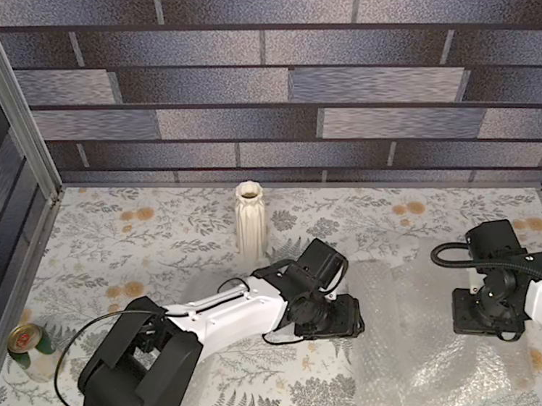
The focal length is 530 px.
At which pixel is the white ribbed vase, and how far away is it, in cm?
(250, 196), 98.0 cm
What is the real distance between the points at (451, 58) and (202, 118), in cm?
52.2
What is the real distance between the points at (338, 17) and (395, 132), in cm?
30.3
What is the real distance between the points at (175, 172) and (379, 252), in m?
0.51
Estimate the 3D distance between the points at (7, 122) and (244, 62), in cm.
51.1
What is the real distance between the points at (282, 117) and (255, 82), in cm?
10.5
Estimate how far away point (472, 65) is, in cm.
104.6
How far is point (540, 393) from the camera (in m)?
0.92
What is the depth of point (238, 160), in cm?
122.0
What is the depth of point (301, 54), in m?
1.02
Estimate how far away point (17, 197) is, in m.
1.13
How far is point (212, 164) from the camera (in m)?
1.24
